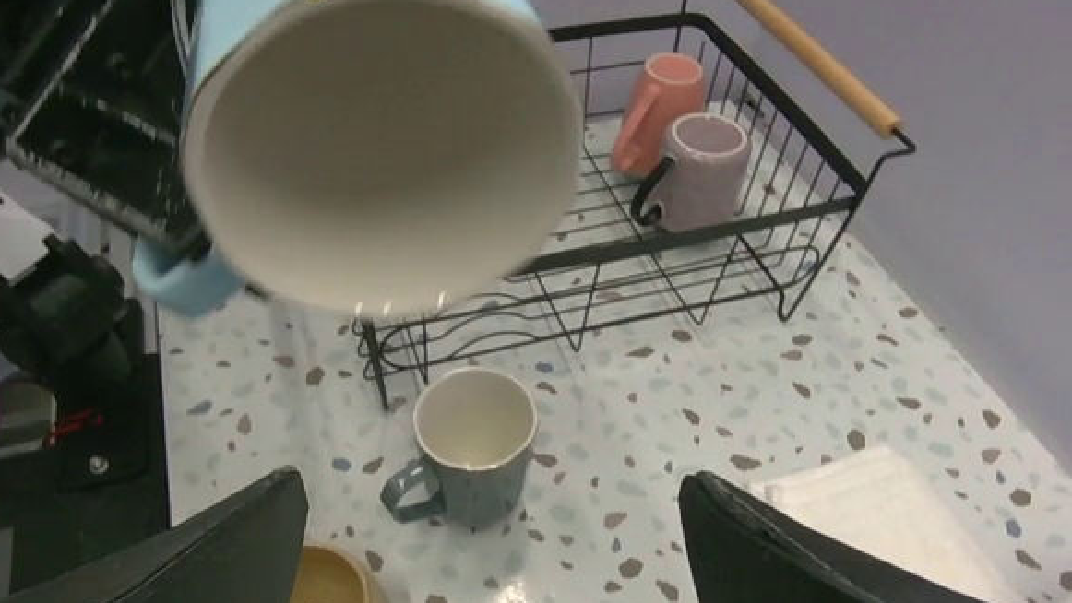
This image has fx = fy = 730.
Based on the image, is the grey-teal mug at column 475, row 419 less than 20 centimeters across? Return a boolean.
True
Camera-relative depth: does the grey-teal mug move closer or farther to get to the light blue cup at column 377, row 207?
Closer.
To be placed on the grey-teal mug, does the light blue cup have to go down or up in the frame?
Down.
